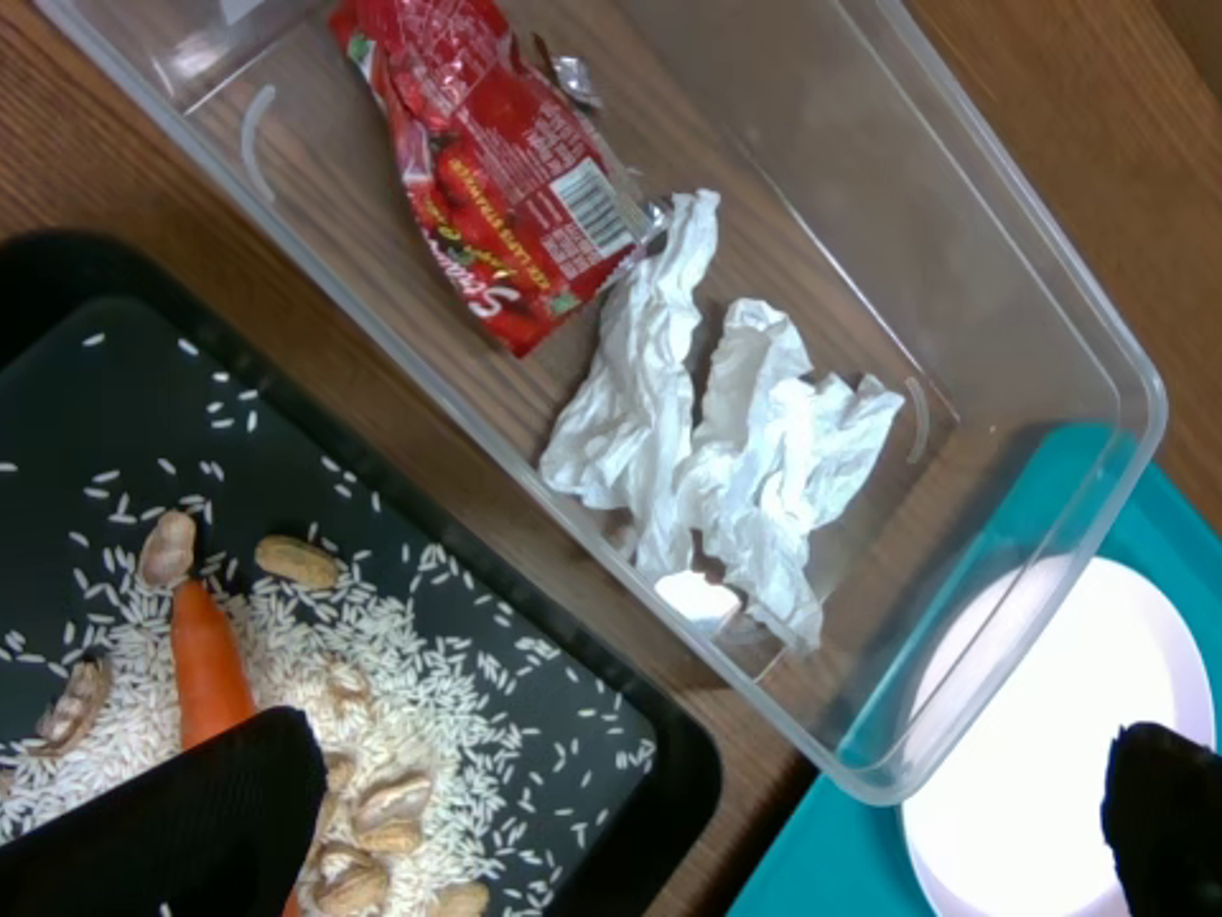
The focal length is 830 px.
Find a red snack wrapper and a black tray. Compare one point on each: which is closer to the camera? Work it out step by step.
Red snack wrapper: at (523, 212), depth ~ 28.0 cm
Black tray: at (64, 284), depth ~ 24.8 cm
Compare the depths: 24.8 < 28.0
Answer: black tray
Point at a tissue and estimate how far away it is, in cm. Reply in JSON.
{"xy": [619, 444], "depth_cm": 29.7}
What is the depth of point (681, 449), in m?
0.301
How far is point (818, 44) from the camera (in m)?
0.278
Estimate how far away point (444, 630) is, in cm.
29.1
